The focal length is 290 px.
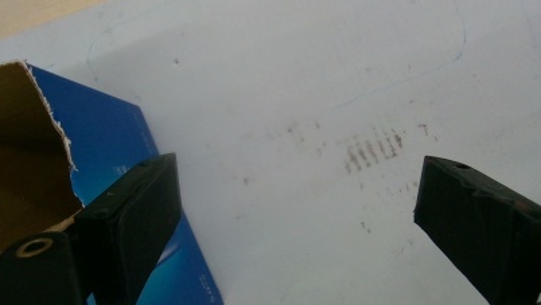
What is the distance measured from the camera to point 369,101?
33.5 centimetres

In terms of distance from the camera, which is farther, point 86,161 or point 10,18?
point 10,18

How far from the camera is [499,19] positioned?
33.7 cm

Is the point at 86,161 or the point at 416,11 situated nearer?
the point at 86,161

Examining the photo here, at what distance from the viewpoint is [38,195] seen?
0.265m

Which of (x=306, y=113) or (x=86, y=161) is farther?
(x=306, y=113)

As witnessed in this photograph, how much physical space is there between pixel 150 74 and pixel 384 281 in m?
0.360

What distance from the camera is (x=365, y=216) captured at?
1.111ft

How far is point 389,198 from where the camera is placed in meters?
0.339

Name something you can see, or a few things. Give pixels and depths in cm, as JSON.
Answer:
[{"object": "box", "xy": [113, 132], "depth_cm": 23.8}]

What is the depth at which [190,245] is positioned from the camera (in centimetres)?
30.8

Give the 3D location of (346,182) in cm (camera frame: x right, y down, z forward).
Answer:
(8.7, 3.4, 33.7)

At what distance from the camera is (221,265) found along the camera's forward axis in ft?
1.101

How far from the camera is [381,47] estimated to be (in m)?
0.334

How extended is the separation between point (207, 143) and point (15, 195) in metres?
0.175

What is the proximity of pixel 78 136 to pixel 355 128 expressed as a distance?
0.267 meters

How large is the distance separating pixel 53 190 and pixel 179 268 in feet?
0.498

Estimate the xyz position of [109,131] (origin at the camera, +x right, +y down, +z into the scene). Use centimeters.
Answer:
(-12.9, -1.7, 23.3)
